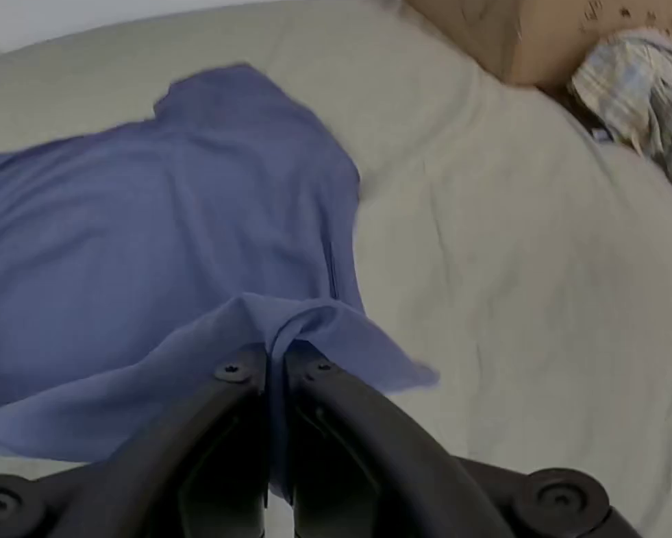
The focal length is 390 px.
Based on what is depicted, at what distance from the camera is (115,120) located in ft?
1.505

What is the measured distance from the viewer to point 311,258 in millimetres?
320

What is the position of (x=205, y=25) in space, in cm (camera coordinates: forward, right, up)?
(72.5, -29.2, 54.5)

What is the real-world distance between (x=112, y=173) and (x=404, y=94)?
40.0cm

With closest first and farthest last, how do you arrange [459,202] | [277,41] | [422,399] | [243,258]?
[422,399], [243,258], [459,202], [277,41]

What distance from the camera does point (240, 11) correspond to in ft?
2.597

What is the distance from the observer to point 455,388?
0.260 metres

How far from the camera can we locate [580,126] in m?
0.466

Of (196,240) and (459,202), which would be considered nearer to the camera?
(196,240)

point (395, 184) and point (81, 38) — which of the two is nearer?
point (395, 184)

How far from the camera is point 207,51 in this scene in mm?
613

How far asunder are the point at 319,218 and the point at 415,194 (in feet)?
0.331

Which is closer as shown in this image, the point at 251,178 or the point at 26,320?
the point at 26,320

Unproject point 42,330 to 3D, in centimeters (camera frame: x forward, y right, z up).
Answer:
(26.3, -23.7, -6.5)

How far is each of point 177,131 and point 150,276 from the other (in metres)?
0.218

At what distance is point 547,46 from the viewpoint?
0.495 metres

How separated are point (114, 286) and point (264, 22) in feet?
2.304

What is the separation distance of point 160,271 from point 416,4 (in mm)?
890

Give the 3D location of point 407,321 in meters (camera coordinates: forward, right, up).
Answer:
(0.291, 0.054, -0.040)

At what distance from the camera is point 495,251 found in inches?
13.08

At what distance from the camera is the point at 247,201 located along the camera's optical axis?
0.361 metres

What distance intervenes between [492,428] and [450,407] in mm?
34

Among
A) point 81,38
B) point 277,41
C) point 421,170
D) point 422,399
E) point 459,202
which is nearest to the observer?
point 422,399
